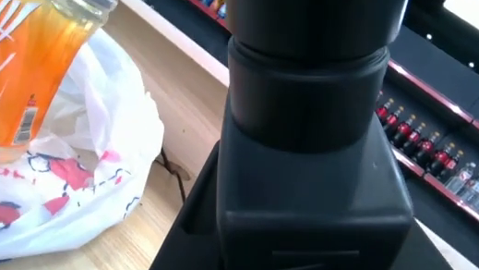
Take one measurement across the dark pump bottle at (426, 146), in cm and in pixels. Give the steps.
Real size ≈ 21.1 cm
Edges: (417, 162), (435, 131)
Size in pixels = √((435 − 417)² + (162 − 131)²) = 36 px
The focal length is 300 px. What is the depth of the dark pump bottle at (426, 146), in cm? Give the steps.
Distance = focal length × real size ÷ size in pixels = 300 × 21.1 ÷ 36 = 175.8 cm
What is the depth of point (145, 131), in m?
0.310
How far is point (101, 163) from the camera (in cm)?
29.6
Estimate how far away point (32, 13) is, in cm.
20.7
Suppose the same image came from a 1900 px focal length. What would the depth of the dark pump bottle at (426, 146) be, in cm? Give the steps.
Distance = focal length × real size ÷ size in pixels = 1900 × 21.1 ÷ 36 = 1113.6 cm
